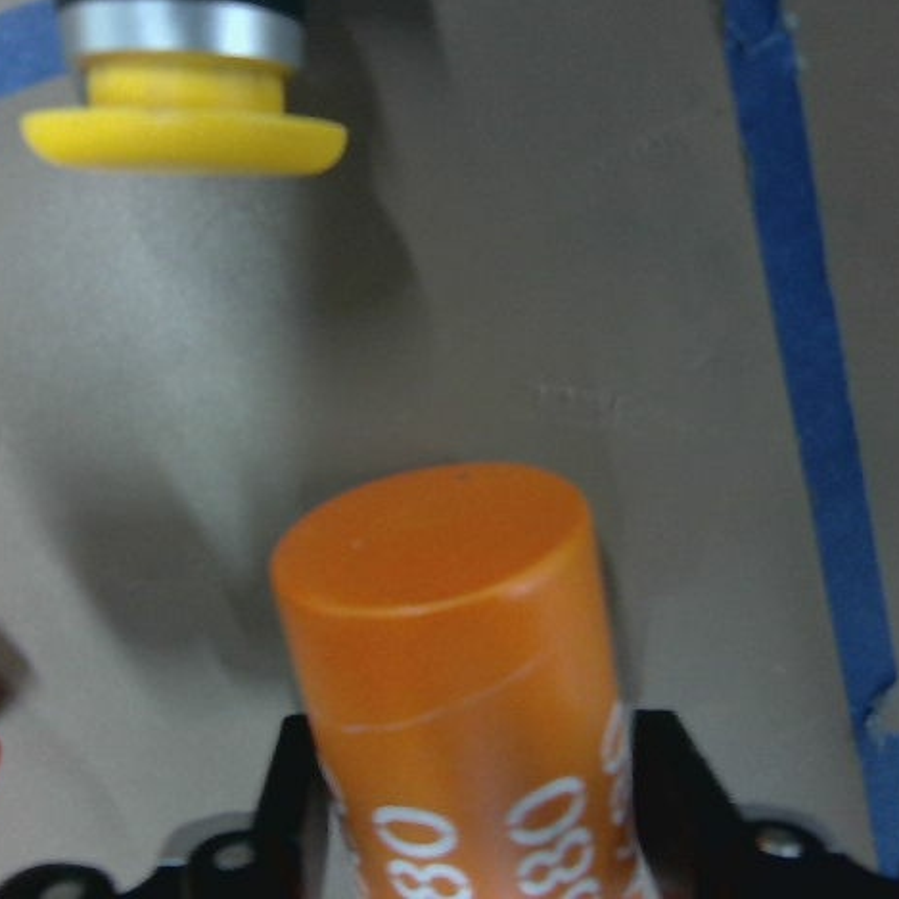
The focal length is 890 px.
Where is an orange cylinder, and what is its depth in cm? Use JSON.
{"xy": [437, 593], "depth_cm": 10.8}
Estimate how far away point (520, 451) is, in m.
0.148
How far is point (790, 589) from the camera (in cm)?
15.8
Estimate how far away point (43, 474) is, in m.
0.145
